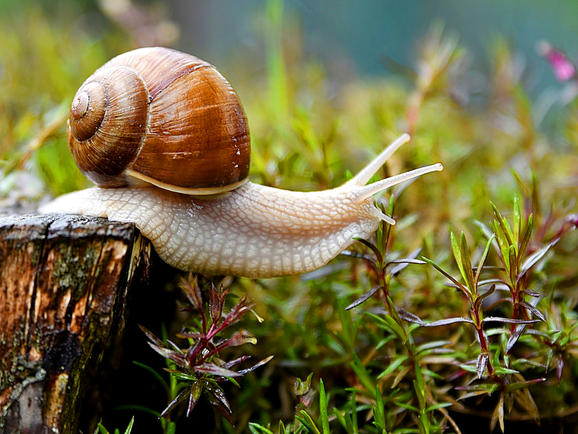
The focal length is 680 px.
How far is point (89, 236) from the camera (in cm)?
14.0
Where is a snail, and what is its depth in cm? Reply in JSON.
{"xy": [203, 174], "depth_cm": 15.7}
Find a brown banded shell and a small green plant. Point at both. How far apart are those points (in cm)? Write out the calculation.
Brown banded shell: pixel (160, 125), depth: about 15.5 cm
Small green plant: pixel (206, 349), depth: about 14.2 cm
Gap in the image plane: about 5.0 cm
Depth gap = 15.5 - 14.2 = 1.3 cm
Straight-line distance = sqrt(gap in the image plane^2 + depth gap^2) = sqrt(5.0^2 + 1.3^2) = 5.2 cm
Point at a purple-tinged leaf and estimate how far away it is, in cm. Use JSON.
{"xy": [509, 320], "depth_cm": 14.4}
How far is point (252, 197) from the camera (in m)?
0.17
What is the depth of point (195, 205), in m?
0.17
